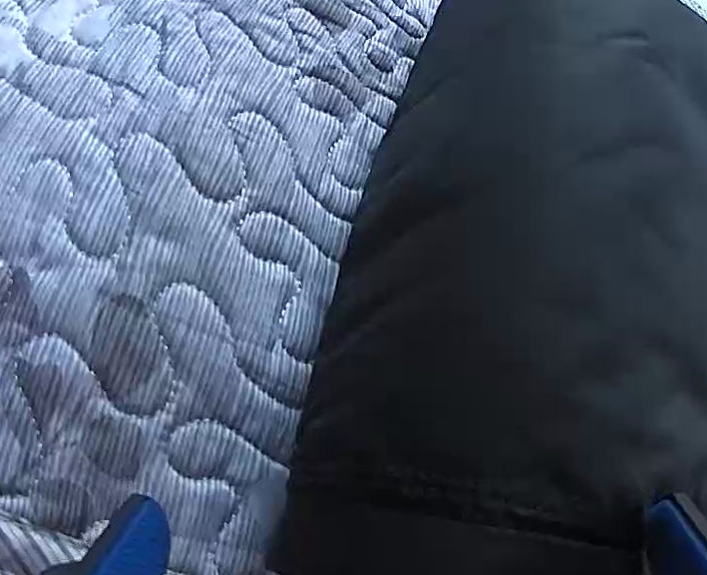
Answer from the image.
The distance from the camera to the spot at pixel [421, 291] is 14.6cm.
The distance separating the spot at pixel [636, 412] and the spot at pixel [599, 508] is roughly 2.5cm.
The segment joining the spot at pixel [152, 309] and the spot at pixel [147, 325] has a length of 0.5cm.
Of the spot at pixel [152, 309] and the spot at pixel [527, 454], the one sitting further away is the spot at pixel [152, 309].
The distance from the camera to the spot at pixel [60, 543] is 12.7cm.
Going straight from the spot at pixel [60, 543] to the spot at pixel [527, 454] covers 11.2cm.
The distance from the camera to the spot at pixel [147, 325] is 15.5cm.
